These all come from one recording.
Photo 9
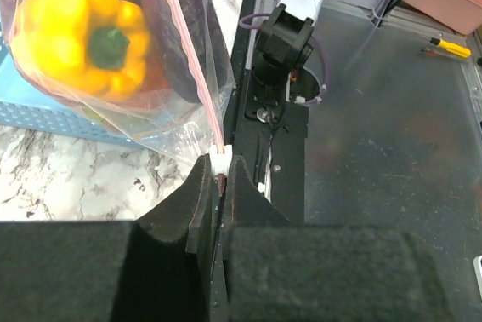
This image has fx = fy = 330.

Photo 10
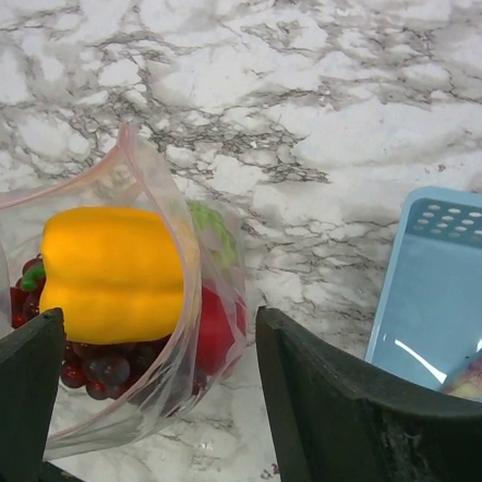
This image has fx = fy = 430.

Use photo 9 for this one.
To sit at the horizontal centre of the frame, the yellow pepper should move right.
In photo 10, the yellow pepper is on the left.
